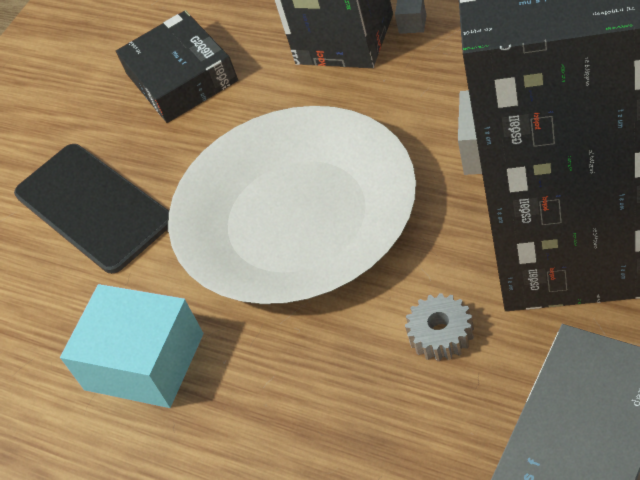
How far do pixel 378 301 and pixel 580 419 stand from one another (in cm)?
21.9

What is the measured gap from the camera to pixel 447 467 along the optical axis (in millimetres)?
716

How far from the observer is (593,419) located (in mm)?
616

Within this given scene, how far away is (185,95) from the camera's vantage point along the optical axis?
3.139ft

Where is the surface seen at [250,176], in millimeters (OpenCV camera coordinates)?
(-55, -50, 899)

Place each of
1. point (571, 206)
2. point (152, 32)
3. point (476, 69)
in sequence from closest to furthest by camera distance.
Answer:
point (476, 69)
point (571, 206)
point (152, 32)

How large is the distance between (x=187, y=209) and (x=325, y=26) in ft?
0.629

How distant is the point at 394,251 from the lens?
830 mm

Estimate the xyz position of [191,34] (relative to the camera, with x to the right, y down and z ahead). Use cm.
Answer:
(-11.1, -17.8, 98.4)

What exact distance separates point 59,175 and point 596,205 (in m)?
0.463

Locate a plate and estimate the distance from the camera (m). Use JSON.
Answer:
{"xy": [291, 204], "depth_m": 0.874}

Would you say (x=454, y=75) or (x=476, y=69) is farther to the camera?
(x=454, y=75)

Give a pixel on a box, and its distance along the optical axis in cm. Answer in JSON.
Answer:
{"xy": [177, 66], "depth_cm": 96.2}

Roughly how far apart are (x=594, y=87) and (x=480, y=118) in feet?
0.208

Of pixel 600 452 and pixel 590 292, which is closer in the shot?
pixel 600 452

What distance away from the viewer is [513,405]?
2.404 feet

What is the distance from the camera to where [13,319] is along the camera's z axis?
2.853 feet

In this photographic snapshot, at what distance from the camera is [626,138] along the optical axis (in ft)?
2.095

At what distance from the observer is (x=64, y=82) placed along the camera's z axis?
1.029 metres
